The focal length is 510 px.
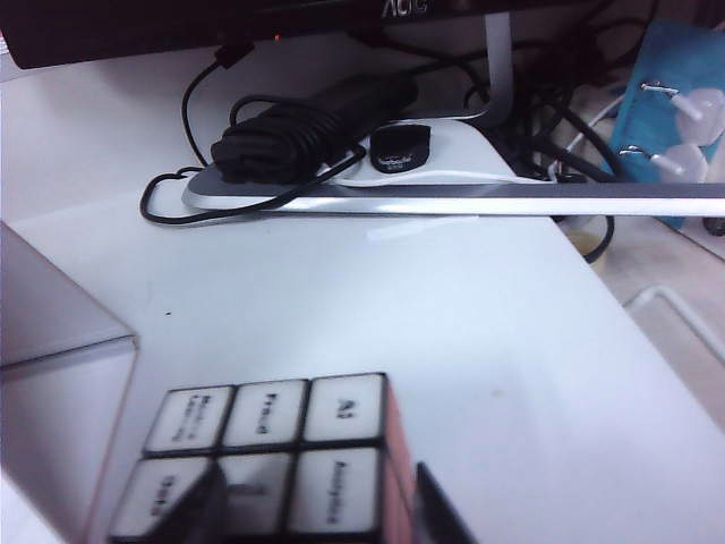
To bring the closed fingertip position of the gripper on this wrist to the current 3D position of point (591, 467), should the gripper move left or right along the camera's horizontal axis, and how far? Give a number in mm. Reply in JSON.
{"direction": "right", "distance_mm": 75}

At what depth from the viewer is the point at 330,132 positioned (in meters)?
0.311

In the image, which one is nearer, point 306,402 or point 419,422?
point 306,402

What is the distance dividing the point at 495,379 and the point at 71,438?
0.535 ft

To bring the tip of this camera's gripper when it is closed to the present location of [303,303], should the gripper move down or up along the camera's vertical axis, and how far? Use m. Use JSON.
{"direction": "up", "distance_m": 0.022}

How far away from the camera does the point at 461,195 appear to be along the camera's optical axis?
263 mm

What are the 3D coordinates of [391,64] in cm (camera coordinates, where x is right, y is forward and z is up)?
(1.7, 40.0, 16.0)

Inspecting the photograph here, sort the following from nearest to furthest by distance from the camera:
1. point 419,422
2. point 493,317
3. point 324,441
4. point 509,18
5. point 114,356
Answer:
point 324,441, point 419,422, point 493,317, point 114,356, point 509,18

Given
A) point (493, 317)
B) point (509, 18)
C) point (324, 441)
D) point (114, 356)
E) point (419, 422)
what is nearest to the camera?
point (324, 441)

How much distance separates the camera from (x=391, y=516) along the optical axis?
8.1 centimetres

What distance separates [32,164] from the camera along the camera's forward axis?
0.425 m

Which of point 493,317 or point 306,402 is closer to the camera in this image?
point 306,402

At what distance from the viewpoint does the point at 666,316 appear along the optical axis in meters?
0.224

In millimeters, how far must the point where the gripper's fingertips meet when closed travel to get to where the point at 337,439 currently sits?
13

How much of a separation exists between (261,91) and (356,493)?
0.359 meters

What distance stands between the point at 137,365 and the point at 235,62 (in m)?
0.239

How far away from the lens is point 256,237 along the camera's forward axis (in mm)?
286

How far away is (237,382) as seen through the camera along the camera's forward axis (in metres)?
0.206

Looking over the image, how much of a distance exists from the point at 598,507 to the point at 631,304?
4.77 inches

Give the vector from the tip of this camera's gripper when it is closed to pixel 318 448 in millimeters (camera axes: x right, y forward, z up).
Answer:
(-1, 11, 0)

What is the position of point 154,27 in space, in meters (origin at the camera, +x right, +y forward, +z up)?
(-0.126, 0.305, 0.143)

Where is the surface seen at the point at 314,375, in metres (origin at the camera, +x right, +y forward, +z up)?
(-0.021, 0.201, -0.041)

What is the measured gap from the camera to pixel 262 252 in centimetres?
27.3

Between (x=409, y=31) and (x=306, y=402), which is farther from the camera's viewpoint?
(x=409, y=31)

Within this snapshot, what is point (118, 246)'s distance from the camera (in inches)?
12.21

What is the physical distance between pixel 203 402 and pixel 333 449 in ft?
0.133

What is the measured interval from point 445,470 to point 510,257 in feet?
0.345
